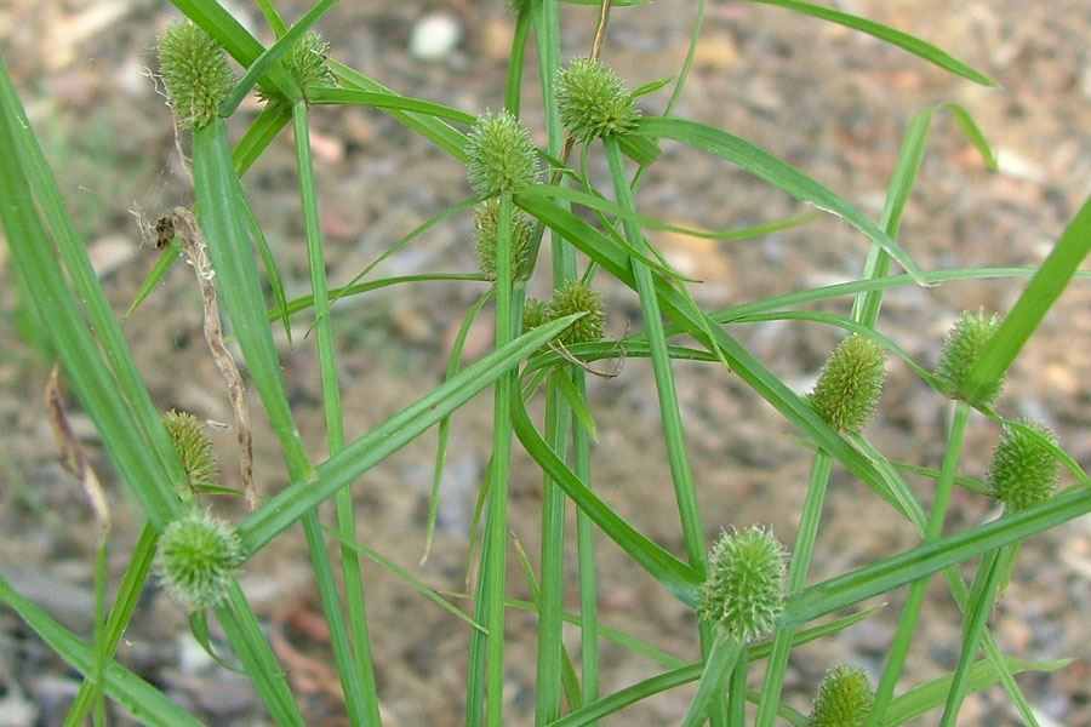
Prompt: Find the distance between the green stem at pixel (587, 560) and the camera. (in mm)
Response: Maybe 174 millimeters.

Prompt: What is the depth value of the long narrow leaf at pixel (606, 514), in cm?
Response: Roughly 15.9 centimeters from the viewpoint.

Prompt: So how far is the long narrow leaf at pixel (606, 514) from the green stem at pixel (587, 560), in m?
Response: That's roughly 0.016 meters.

